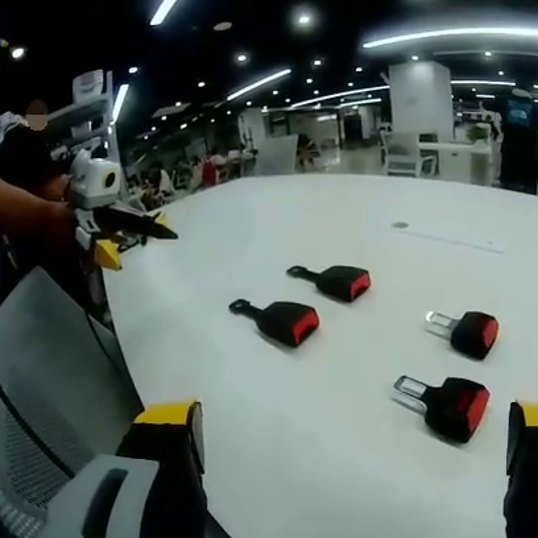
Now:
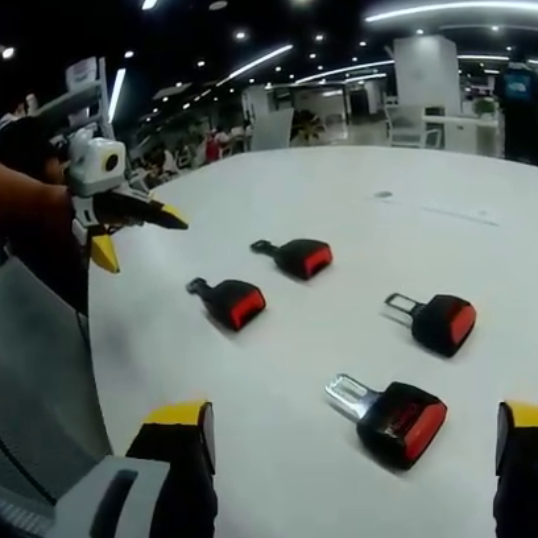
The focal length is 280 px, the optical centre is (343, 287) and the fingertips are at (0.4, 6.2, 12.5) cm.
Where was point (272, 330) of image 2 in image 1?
[328, 344]
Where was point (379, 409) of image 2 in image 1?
[441, 397]
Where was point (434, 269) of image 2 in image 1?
[457, 290]
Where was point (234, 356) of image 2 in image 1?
[296, 368]
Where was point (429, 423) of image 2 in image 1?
[479, 406]
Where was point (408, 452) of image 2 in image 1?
[469, 427]
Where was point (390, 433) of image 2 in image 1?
[454, 413]
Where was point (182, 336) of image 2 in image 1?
[237, 352]
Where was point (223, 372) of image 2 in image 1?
[289, 381]
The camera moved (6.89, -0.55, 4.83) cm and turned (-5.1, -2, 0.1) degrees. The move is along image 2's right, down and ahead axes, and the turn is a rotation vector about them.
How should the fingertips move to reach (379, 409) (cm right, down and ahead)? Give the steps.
Match in image 1: (441, 397)
Lens distortion: too large to triangulate
Depth by eye ≈ 17.0 cm
Right of the camera ≈ 2.3 cm
Down from the camera ≈ 8.0 cm
Offset = (right, down, depth) - fingertips = (2.3, 8.0, 17.0) - (0.4, 6.2, 12.5) = (1.9, 1.8, 4.5) cm
Between the fingers? no
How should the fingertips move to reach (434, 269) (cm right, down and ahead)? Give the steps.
Match in image 1: (457, 290)
Lens distortion: too large to triangulate
Depth by eye ≈ 33.3 cm
Right of the camera ≈ 11.2 cm
Down from the camera ≈ -2.2 cm
Offset = (right, down, depth) - fingertips = (11.2, -2.2, 33.3) - (0.4, 6.2, 12.5) = (10.8, -8.4, 20.8) cm
Between the fingers? no
